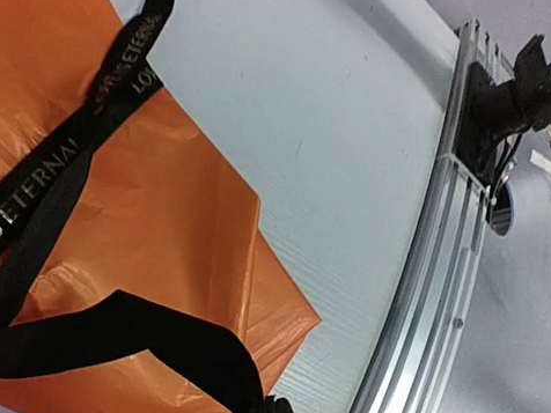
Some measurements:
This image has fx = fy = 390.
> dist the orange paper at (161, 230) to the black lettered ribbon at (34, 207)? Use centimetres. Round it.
7 cm
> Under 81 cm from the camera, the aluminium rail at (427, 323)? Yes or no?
yes
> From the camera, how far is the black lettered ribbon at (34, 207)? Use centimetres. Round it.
17 cm
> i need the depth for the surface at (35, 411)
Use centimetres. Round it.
16 cm
